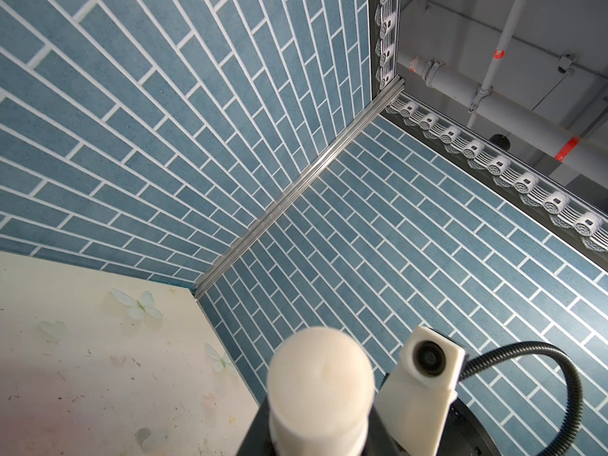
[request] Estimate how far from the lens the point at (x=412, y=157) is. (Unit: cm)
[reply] 77.6 centimetres or so.
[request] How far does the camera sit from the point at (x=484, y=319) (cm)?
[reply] The point at (x=484, y=319) sits about 59.0 centimetres away.
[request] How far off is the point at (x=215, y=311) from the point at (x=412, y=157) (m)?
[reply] I get 0.757 metres.
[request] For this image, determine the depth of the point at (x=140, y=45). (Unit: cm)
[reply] The depth is 41.0 centimetres.
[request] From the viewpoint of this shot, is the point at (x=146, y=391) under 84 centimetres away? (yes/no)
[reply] yes
